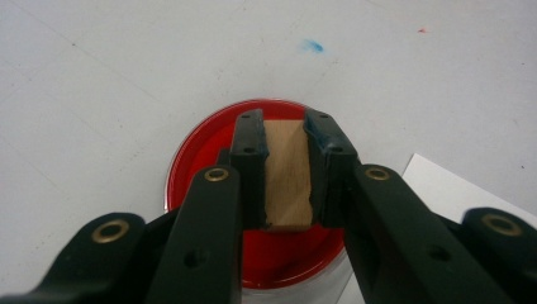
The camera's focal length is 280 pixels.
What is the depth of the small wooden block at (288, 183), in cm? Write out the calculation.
True size ≈ 3.8 cm
Edge pixels: (288, 120), (288, 229)
Apparent size = 229 − 120 = 109 px
Distance from the camera = focal length × true size ÷ apparent size = 280 × 3.8 ÷ 109 = 9.8 cm
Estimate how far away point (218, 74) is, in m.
0.15
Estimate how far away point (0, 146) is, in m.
0.14
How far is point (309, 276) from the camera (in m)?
0.10
